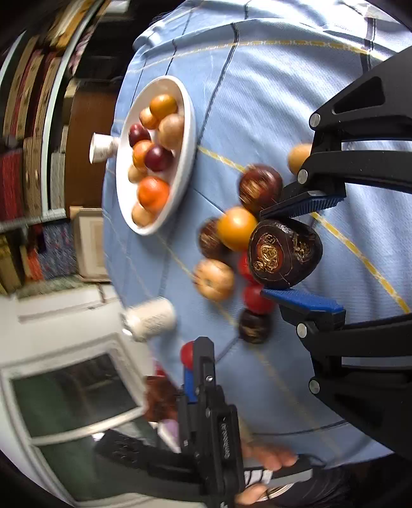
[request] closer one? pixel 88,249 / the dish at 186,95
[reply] The dish at 186,95 is in front.
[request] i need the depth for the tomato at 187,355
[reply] The camera is 169mm from the tomato at 187,355.
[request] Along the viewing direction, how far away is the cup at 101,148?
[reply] Looks like 356mm.
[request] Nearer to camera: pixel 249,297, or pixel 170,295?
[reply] Pixel 249,297, by the look of it.
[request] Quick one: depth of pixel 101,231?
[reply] Somewhere near 1236mm.
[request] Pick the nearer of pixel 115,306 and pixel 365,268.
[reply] Closer: pixel 365,268
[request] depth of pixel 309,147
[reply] 111mm, roughly.
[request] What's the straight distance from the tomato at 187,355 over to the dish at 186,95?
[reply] I get 275mm.
